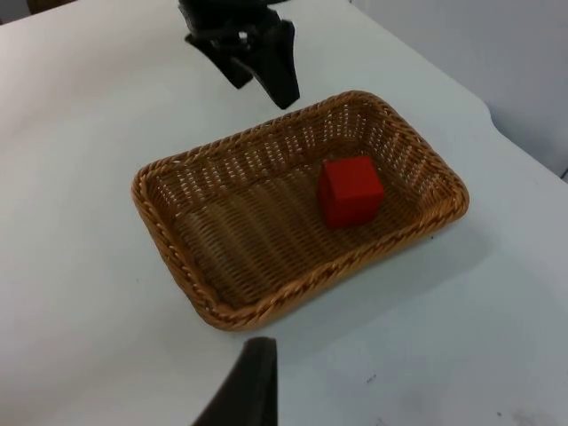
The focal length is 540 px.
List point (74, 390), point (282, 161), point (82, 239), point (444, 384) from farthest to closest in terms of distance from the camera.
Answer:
1. point (282, 161)
2. point (82, 239)
3. point (444, 384)
4. point (74, 390)

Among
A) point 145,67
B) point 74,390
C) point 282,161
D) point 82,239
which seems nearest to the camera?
point 74,390

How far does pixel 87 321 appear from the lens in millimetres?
485

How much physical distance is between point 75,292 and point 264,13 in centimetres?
29.7

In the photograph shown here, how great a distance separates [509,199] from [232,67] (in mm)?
356

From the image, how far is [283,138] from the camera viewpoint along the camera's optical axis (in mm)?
571

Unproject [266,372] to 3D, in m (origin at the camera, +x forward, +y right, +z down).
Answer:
(0.094, -0.003, 0.025)

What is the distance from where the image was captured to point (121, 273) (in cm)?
51.6

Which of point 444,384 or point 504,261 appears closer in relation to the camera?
point 444,384

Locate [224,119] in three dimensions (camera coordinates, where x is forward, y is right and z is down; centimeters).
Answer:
(65.1, -7.2, -13.2)

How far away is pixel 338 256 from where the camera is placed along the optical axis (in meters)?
0.54

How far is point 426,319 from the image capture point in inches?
20.45

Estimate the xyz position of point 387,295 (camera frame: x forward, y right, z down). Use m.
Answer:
(0.531, 0.101, 0.066)

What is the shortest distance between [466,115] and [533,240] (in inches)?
7.63

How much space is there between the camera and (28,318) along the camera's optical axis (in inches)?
18.97

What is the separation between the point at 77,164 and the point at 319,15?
0.42 metres

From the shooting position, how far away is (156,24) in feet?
2.44

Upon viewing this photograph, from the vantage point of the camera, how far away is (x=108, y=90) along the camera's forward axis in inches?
25.95

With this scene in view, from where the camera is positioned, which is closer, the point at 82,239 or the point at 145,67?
the point at 82,239

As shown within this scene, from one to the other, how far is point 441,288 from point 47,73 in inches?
20.66

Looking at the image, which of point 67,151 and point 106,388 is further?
point 67,151

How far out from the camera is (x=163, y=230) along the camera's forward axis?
47.2cm

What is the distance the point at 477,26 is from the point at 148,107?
1.348 feet
